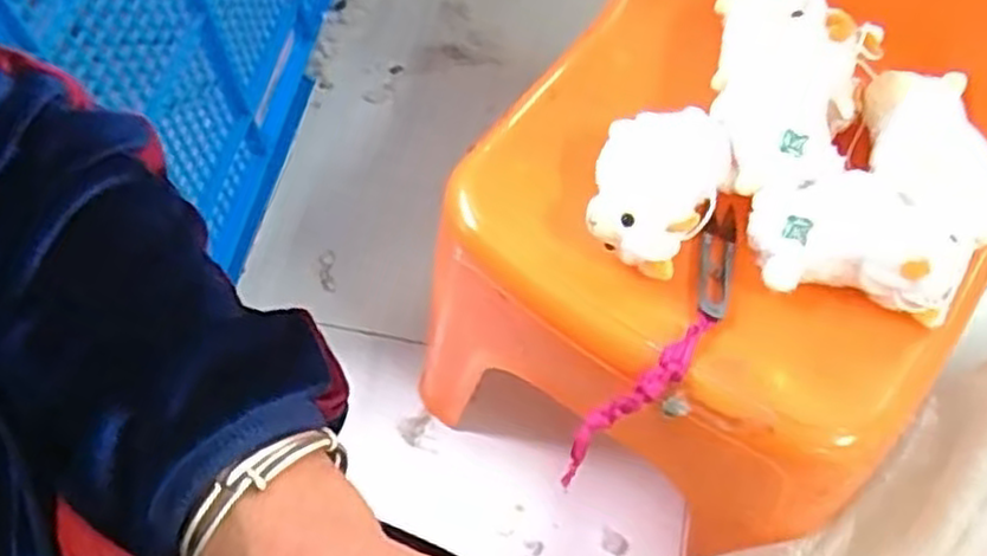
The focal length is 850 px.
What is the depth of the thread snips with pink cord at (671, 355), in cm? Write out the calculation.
Opposite edges: (734, 212), (561, 486)
Actual size ≈ 20.3 cm
Size in the image = √((734 − 561)² + (486 − 212)²) = 324 px
Depth = focal length × actual size ÷ size in the image = 850 × 20.3 ÷ 324 = 53.3 cm
